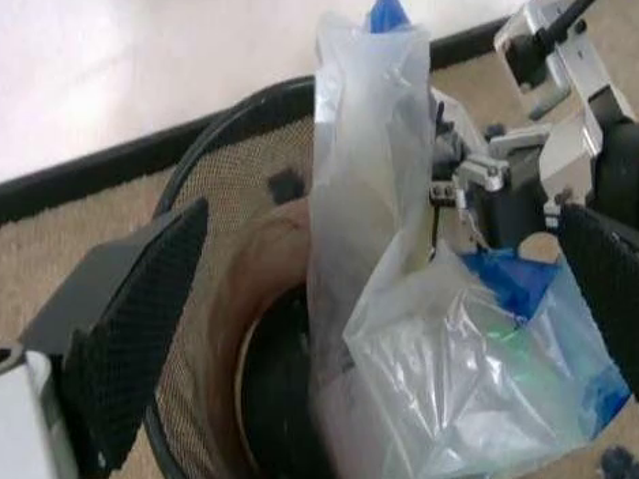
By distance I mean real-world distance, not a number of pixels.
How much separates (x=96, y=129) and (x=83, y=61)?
0.077 m

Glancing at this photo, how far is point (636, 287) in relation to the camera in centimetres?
8.7

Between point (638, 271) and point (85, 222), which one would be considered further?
point (85, 222)

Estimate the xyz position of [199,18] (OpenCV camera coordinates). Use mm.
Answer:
(-134, -187, 495)

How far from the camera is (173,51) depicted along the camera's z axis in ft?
1.667

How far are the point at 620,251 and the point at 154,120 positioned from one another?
1.817 ft

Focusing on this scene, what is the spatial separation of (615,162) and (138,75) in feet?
1.557

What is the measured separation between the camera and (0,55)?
43.0 cm

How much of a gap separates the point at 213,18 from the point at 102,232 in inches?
9.61

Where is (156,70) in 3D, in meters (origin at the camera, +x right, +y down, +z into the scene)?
(-0.188, -0.147, 0.515)

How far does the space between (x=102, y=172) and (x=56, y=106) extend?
0.092 m

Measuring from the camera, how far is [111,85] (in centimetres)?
50.2

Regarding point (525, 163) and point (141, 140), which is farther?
point (141, 140)

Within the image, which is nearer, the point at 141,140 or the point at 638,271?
the point at 638,271

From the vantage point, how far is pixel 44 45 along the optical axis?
442 millimetres

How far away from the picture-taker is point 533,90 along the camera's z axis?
0.866 ft

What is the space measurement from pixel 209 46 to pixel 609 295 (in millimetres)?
506

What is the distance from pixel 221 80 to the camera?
22.28 inches

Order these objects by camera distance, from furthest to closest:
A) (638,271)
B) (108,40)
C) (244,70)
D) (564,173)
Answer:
(244,70) → (108,40) → (564,173) → (638,271)

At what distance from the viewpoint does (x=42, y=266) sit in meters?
0.544

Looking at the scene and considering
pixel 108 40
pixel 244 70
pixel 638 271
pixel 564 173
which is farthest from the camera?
pixel 244 70

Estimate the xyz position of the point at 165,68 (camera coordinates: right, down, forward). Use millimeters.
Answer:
(-179, -150, 518)

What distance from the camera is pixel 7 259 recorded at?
54.2 cm
